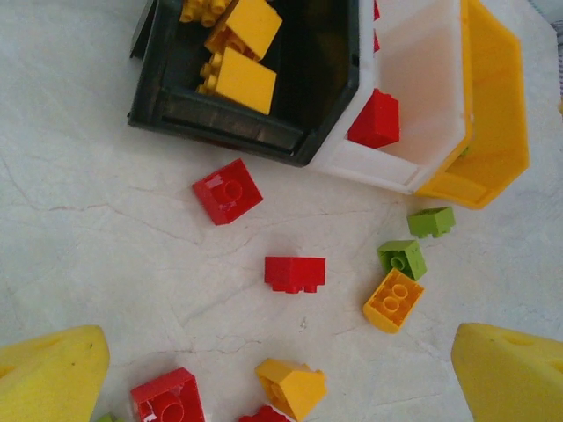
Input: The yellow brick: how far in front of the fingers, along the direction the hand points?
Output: 7.9 cm
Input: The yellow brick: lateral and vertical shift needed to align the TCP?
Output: 1.0 cm right / 12.3 cm down
